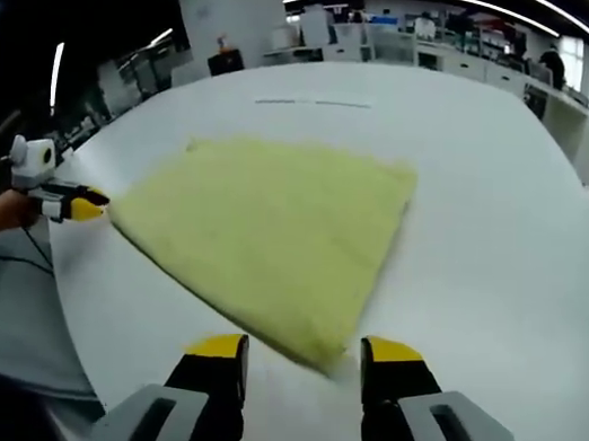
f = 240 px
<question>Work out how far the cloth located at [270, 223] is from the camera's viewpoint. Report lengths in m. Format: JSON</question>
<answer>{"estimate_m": 0.208}</answer>
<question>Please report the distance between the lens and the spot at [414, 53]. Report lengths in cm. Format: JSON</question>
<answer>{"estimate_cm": 157.2}</answer>
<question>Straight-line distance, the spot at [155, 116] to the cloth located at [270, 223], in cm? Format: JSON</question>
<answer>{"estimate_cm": 86.6}</answer>
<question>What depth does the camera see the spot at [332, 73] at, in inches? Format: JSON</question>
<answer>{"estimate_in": 25.3}</answer>
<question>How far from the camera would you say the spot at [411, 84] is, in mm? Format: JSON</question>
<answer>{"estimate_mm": 490}</answer>
